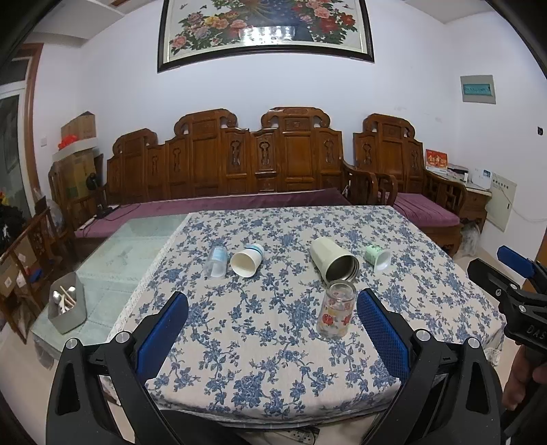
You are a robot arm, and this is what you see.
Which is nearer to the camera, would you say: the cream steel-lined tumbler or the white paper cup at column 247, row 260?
the cream steel-lined tumbler
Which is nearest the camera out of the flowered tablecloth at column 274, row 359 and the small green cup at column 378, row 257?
the flowered tablecloth
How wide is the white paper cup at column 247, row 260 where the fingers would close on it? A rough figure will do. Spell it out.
nine centimetres
